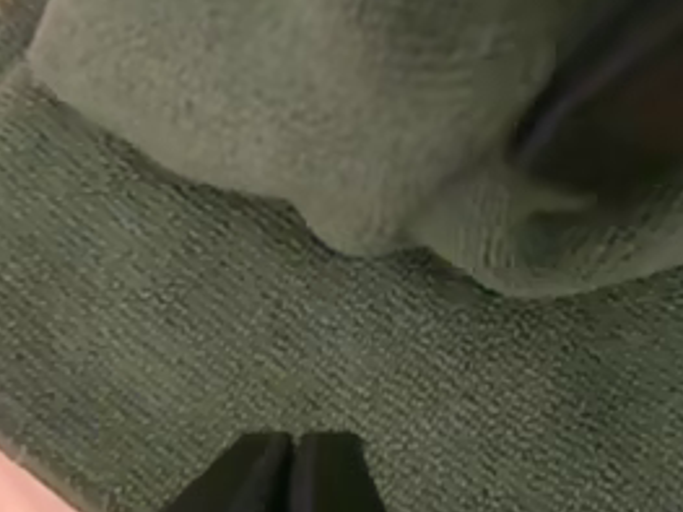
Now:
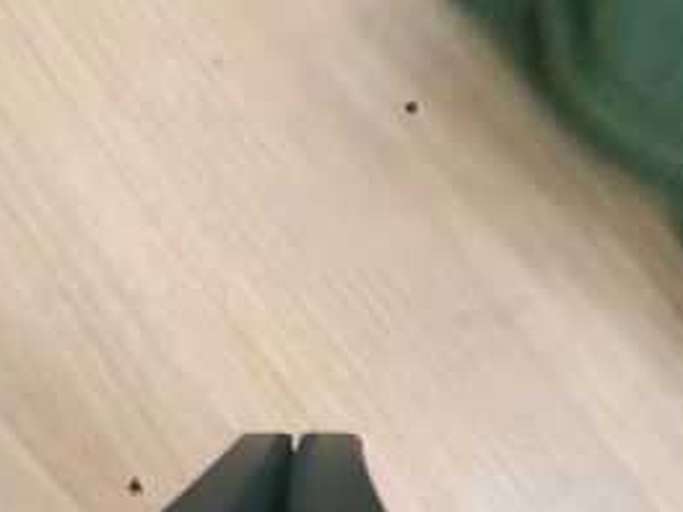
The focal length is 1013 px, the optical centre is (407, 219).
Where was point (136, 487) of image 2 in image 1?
out of view
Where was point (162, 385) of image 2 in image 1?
out of view
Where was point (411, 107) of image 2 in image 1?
hidden
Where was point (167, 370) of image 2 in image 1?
out of view
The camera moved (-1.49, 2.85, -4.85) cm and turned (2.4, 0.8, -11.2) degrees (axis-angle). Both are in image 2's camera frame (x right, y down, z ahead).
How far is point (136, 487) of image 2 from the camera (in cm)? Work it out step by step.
In image 1: out of view, so can't triangulate
Estimated depth ≈ 21.9 cm
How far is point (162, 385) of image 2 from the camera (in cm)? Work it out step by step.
In image 1: out of view, so can't triangulate
Estimated depth ≈ 22.5 cm
